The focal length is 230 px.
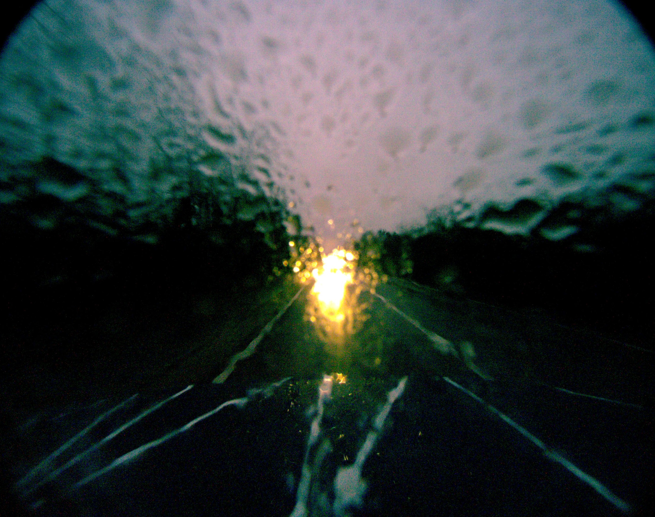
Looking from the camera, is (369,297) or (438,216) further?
(438,216)

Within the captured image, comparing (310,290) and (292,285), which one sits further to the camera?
(292,285)

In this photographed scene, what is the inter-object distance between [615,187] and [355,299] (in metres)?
23.4

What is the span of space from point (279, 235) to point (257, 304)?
2640 cm

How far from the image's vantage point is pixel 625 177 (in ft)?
55.5

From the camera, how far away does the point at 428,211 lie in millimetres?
77114

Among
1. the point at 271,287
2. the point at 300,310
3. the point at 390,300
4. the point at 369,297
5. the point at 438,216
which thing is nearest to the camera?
the point at 300,310

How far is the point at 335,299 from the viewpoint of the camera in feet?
30.9

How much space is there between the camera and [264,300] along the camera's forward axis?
1069cm

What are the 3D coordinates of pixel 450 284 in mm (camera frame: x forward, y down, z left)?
(18719, 1941, -9887)

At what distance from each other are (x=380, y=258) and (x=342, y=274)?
25652 mm

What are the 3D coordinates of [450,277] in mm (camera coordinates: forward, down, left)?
(19423, 1380, -10268)

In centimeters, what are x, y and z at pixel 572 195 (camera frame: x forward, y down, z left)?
(1902, -541, -2015)

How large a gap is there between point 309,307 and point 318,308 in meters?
0.44

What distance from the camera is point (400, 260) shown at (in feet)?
113

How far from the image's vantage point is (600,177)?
19.5 meters

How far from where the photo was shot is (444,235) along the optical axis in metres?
40.2

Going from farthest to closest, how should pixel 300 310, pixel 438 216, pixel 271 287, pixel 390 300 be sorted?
pixel 438 216
pixel 271 287
pixel 390 300
pixel 300 310

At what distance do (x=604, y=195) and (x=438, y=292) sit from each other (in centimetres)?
1714

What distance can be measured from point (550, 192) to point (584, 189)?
7.99ft

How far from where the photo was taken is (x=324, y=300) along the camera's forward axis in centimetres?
942

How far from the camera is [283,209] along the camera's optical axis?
36.5 m

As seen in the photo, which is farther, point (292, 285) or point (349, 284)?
point (292, 285)
